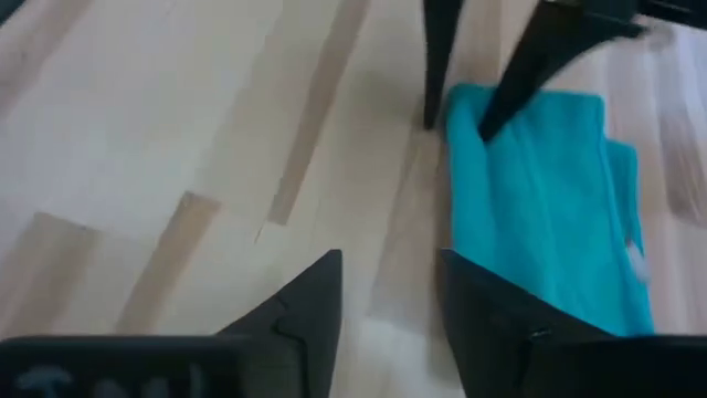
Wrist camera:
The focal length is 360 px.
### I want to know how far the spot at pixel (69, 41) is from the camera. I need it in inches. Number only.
6.4

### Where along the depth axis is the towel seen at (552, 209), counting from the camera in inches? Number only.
7.7

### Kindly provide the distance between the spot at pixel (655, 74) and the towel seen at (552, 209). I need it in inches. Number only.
7.4

